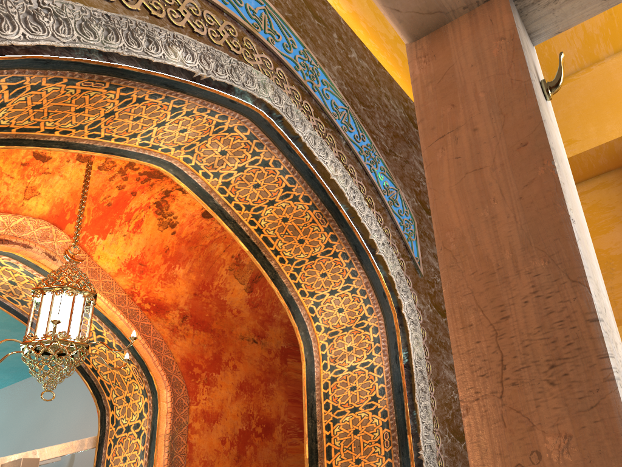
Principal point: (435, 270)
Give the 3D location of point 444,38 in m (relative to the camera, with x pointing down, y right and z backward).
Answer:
(-0.51, 0.01, -1.15)

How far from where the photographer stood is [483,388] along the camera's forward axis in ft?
2.78

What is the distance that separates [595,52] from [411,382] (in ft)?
16.8

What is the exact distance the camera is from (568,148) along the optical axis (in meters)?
6.90

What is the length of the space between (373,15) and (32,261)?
4.49 m

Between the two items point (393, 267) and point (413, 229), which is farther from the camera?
point (413, 229)

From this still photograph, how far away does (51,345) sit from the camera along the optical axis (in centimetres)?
409

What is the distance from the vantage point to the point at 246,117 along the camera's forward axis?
392 centimetres

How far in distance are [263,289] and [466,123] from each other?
7.17 meters

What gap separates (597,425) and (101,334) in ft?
21.7

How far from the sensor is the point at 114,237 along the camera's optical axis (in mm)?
5810

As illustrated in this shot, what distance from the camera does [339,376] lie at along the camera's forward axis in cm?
493

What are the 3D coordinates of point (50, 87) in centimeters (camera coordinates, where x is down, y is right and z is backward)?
(-98, -209, -278)

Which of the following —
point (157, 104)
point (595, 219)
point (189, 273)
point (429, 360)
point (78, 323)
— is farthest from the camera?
point (595, 219)

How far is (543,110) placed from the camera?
0.99 meters

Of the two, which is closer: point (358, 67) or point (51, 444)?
point (358, 67)

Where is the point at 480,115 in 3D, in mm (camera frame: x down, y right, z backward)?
(-309, 84, -1031)

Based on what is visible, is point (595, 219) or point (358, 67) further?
point (595, 219)

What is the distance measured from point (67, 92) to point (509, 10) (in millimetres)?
2905

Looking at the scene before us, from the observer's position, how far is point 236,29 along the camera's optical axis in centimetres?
393

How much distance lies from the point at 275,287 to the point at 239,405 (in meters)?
2.66

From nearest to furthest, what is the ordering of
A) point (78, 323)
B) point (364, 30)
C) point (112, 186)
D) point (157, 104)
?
point (157, 104) < point (78, 323) < point (112, 186) < point (364, 30)

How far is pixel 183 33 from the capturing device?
3.37 m
